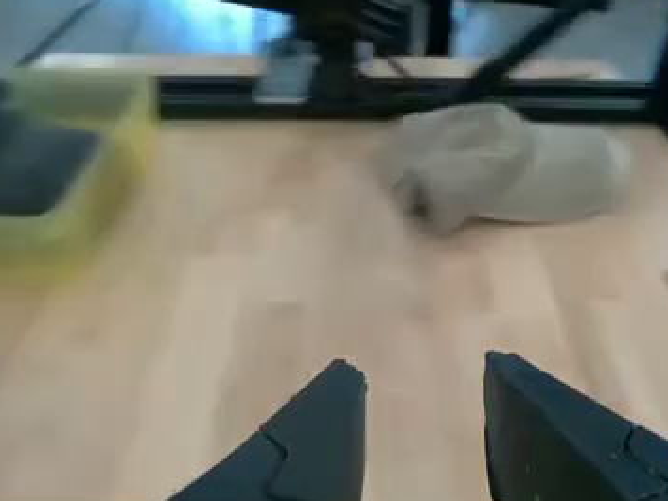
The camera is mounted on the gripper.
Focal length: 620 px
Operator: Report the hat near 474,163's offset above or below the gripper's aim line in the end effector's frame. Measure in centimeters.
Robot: 4.2 cm down.
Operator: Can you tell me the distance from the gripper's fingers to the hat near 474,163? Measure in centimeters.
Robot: 42.9 cm.
